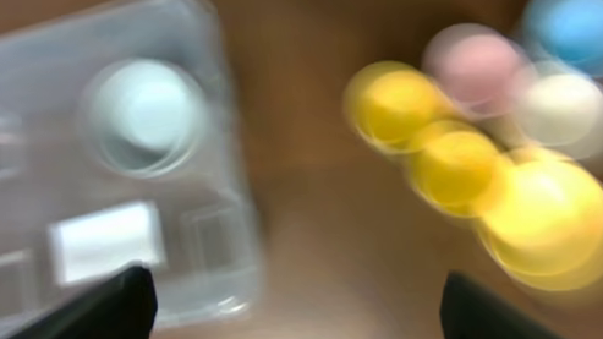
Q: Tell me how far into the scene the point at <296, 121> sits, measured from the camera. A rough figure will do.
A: Around 452 mm
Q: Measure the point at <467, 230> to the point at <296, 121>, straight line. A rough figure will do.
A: Around 218 mm
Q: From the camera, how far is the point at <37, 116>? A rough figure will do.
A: Around 468 mm
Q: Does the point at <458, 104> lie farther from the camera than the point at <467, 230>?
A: Nope
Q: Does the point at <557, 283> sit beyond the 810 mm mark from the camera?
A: Nope
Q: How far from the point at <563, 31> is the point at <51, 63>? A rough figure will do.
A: Around 493 mm
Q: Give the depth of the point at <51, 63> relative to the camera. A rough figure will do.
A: Around 375 mm
